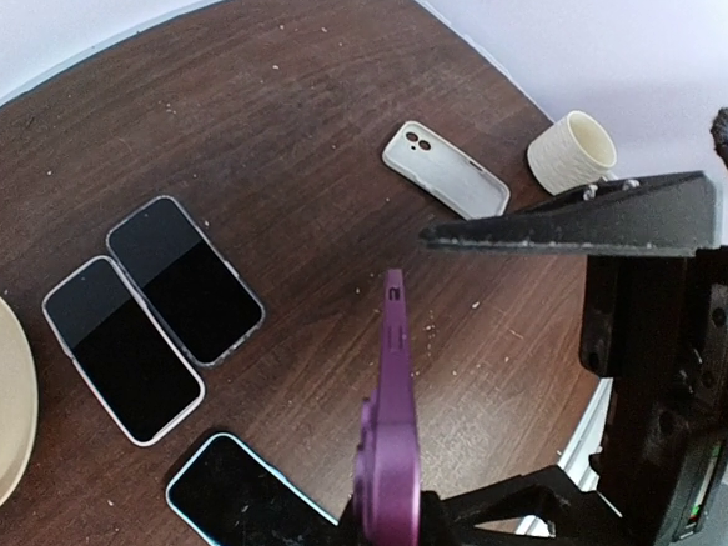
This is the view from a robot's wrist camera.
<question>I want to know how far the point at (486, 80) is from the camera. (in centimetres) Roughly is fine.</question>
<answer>58</answer>
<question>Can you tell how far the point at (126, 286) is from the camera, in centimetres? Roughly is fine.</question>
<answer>31</answer>
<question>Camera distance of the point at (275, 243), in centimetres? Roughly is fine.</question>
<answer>38</answer>
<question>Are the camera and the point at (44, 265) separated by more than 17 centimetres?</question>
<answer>yep</answer>
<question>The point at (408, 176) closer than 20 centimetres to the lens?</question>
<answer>nope</answer>
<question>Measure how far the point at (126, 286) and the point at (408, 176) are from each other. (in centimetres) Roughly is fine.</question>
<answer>30</answer>
